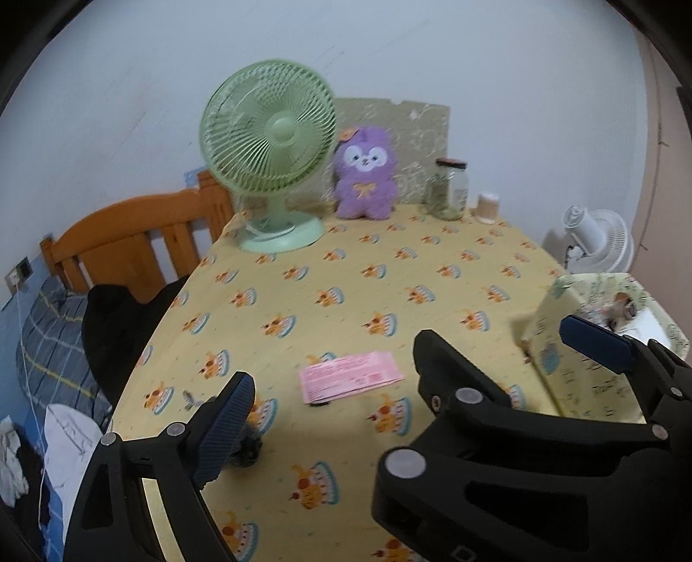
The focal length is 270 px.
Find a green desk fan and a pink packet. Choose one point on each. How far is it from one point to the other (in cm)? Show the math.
Green desk fan: pixel (267, 127), depth: about 28.7 cm
Pink packet: pixel (342, 377), depth: about 23.2 cm
Gap across the image: about 31.6 cm
Depth gap = 28.7 - 23.2 = 5.5 cm
Straight-line distance = sqrt(gap across the image^2 + depth gap^2) = sqrt(31.6^2 + 5.5^2) = 32.1 cm
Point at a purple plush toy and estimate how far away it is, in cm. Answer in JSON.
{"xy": [363, 161], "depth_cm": 50.5}
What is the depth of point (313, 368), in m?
0.24
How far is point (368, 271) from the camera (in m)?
0.39
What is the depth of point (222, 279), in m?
0.39
